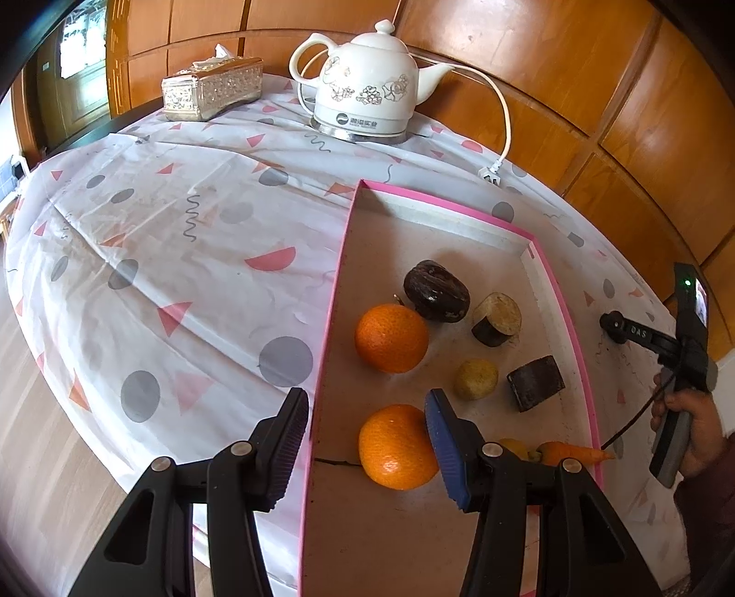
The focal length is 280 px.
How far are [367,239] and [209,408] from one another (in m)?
0.167

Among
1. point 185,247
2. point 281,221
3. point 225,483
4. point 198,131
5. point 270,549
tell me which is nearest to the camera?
point 225,483

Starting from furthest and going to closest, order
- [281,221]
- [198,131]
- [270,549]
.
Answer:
[198,131], [281,221], [270,549]

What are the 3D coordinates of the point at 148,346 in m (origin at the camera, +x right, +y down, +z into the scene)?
(-0.133, 0.016, 0.135)

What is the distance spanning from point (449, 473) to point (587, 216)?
0.549m

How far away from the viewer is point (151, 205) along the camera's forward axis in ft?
0.660

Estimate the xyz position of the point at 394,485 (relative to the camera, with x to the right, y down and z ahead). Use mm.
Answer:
(13, 72, 107)

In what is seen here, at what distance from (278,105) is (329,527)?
572mm

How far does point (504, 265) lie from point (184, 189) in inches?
12.89

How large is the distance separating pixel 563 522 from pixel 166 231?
28.9 centimetres

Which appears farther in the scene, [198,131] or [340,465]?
[198,131]

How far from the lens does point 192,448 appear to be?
0.116m

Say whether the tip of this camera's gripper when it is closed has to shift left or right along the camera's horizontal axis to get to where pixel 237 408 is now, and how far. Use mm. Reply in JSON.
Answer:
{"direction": "left", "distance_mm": 67}

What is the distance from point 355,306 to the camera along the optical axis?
0.182 meters

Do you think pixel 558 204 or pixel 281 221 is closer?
pixel 281 221

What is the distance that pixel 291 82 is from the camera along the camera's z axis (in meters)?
0.427

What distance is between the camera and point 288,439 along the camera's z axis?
82mm

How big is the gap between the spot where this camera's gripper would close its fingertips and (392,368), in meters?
0.022

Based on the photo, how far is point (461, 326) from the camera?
7.62 inches

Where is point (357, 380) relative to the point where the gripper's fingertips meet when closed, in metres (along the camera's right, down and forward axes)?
(-0.004, -0.001, 0.025)

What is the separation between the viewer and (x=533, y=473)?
6.4 cm

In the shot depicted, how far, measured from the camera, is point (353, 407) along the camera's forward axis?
0.480ft

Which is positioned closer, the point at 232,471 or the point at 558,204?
the point at 232,471

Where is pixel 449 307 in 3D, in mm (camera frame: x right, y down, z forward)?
(50, -7, 164)

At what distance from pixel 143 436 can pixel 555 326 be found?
0.306 meters

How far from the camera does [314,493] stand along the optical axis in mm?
117

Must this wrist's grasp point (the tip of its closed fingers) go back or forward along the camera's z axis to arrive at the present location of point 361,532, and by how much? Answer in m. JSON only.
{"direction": "back", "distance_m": 0.020}
